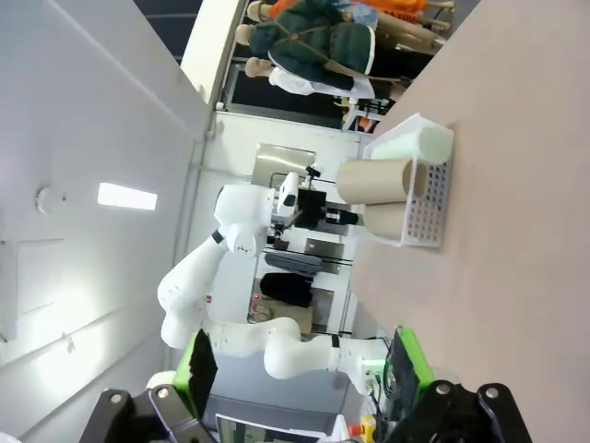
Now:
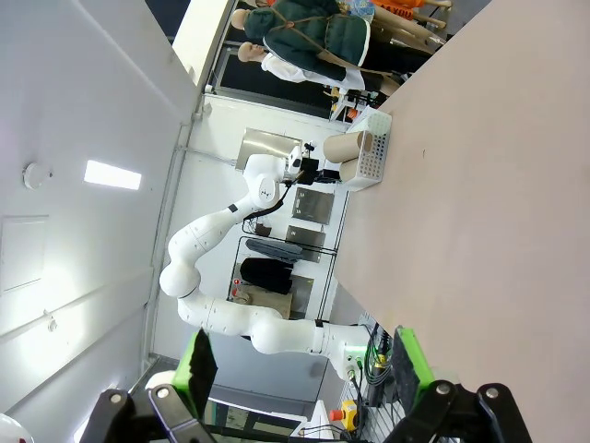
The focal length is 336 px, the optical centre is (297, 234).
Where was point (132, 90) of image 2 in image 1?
[141, 111]
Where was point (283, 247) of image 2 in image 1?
[303, 260]
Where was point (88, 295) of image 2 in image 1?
[107, 317]
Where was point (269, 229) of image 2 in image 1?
[287, 243]
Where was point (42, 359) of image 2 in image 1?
[62, 380]
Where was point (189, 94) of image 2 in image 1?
[200, 112]
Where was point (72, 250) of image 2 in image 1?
[89, 272]
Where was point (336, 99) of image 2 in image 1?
[346, 109]
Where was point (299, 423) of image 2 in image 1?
[317, 439]
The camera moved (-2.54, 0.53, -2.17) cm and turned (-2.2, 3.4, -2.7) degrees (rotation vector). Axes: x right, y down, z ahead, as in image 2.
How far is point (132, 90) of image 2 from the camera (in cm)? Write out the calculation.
In image 1: (141, 111)
Lens distortion: too large to triangulate
Estimated depth ≈ 241.1 cm
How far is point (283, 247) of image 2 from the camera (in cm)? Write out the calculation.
In image 1: (303, 260)
Lens distortion: small
Corrected for the turn = (303, 260) rotated by (2.2, -3.4, 2.7) degrees = (282, 247)
Disparity in x = 282 − 283 = -1 px, too small to triangulate
Estimated depth ≈ 424.1 cm
